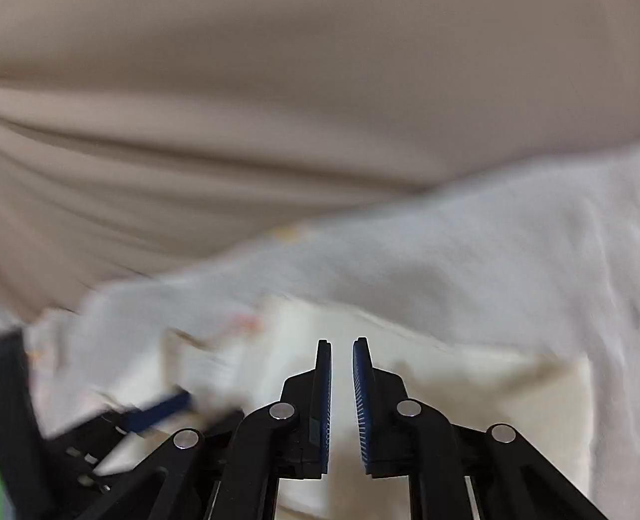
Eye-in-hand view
Nearer to camera: the spot at (134, 46), or the spot at (213, 178)?
=> The spot at (134, 46)
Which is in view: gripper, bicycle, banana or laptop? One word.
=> Gripper
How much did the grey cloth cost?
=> I can't tell the grey cloth's price from a photo.
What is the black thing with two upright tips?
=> It is a robotic gripper with two fingers.
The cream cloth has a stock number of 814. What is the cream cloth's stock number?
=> It is 814.
Tell me if the spot at (584, 262) is beyond 9 centimetres from the camera. Reply YES or NO.
=> YES
Is the distance from the camera to the spot at (404, 219) smaller than the distance from the camera to the spot at (144, 339)? Reply YES or NO.
=> YES
I need to know: is the spot at (89, 313) over 30 centimetres from the camera? Reply YES or NO.
=> YES
